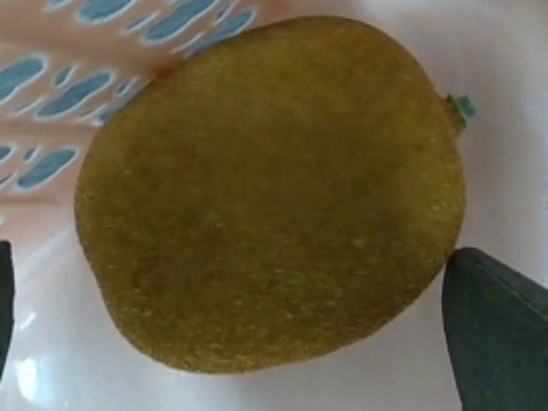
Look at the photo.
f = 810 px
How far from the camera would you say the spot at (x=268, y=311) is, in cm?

about 13.8 cm

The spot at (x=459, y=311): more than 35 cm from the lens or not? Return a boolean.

false

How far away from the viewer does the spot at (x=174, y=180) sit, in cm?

about 13.6 cm

